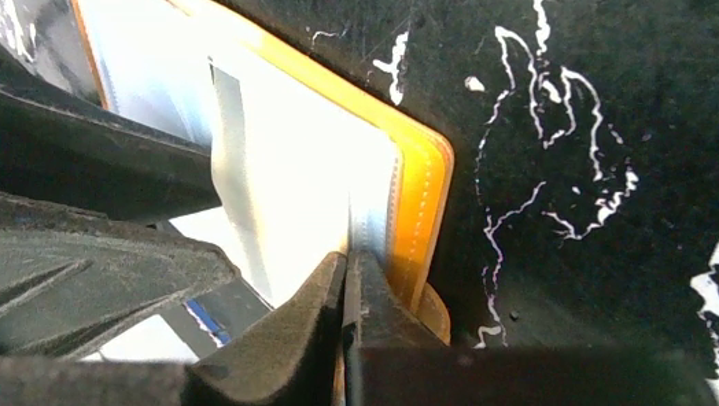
Let me know the depth of the point at (x=559, y=312). 11.6 centimetres
Tell me which of the point at (x=30, y=4) and the point at (x=136, y=61) sits nearer to the lens. the point at (x=136, y=61)
Taking depth into account, what's the distance between the point at (x=93, y=342) and the point at (x=30, y=4)? 19.4 centimetres
Give me the depth of the point at (x=63, y=233). 14.2 centimetres
What's the depth of the point at (x=210, y=148) in this frame? 18.5 centimetres
